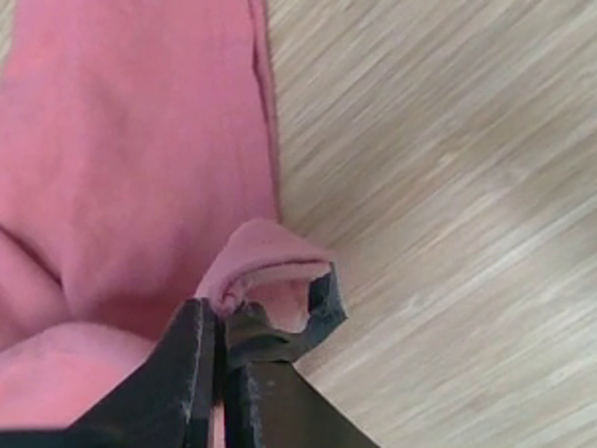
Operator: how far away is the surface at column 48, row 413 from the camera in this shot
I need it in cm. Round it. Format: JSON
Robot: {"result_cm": 34}
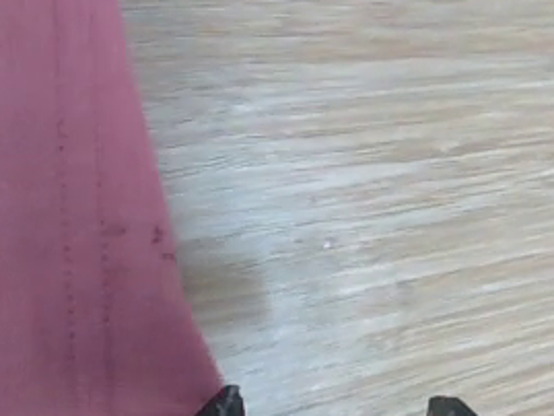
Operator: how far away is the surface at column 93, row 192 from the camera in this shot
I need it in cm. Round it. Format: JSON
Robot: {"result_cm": 15}
